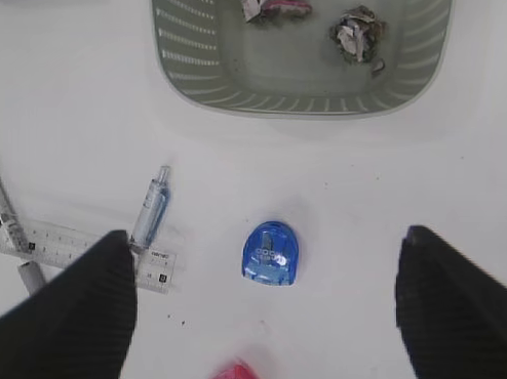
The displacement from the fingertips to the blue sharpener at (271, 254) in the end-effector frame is 0.008 m to the right, 0.134 m down and 0.170 m forward.
